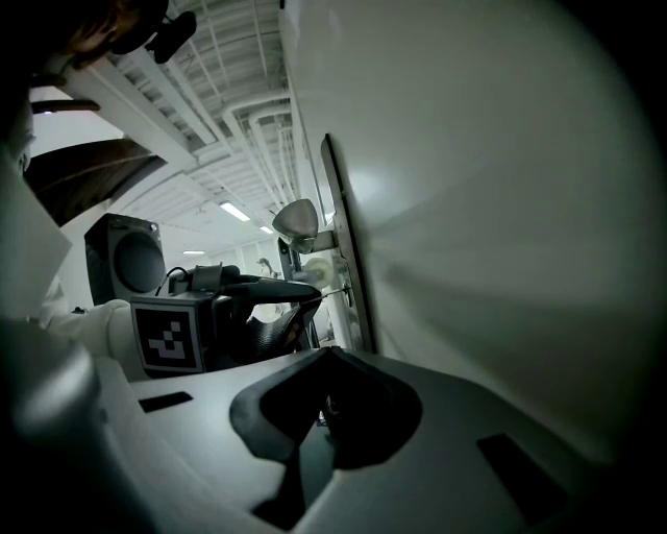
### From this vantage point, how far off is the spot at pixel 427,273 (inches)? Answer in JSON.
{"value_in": 3.1}

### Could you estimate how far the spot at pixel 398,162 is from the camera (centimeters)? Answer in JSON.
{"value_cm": 7.3}

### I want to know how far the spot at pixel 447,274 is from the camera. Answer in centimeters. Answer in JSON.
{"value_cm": 6.4}

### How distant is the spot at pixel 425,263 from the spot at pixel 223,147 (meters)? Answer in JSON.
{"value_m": 2.005}

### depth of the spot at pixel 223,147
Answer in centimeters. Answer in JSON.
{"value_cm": 116.9}

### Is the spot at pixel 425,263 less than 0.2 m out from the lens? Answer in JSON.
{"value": true}

